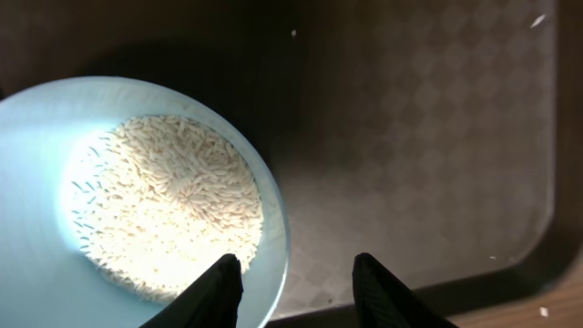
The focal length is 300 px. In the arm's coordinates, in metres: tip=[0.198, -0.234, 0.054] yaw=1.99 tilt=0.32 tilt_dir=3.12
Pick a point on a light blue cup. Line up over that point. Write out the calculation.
Light blue cup: at (57, 294)
Spot straight below the gripper: (285, 245)
Error right in the picture ≈ -0.094 m
Error up in the picture ≈ -0.026 m
Picture right, in the arm's axes = (cos(yaw), sin(yaw)) = (cos(1.99), sin(1.99)) = (-0.407, 0.913)
Picture up, in the arm's axes = (-sin(yaw), cos(yaw)) = (-0.913, -0.407)
Move = error right × picture right + error up × picture up = -0.094 × (-0.407, 0.913) + (-0.026) × (-0.913, -0.407) = (0.062, -0.075) m
New position = tip + move = (0.198, -0.234) + (0.062, -0.075) = (0.260, -0.309) m
Distance to move = √(0.062² + (-0.075)²) = 0.097 m
Lined up to begin with (within 0.02 m)? 0.097 ≥ 0.02, so no
